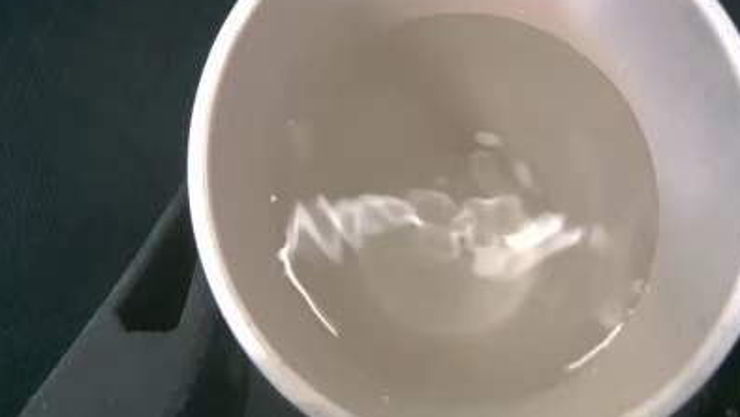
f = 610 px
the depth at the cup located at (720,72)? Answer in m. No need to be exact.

approx. 0.08 meters

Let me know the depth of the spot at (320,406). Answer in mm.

approx. 68 millimeters

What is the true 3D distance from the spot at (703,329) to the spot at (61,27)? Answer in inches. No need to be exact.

approx. 8 inches

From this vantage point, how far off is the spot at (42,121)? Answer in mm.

approx. 197 millimeters

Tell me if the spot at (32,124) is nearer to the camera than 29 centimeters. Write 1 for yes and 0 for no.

1

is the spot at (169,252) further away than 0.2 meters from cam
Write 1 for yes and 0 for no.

0

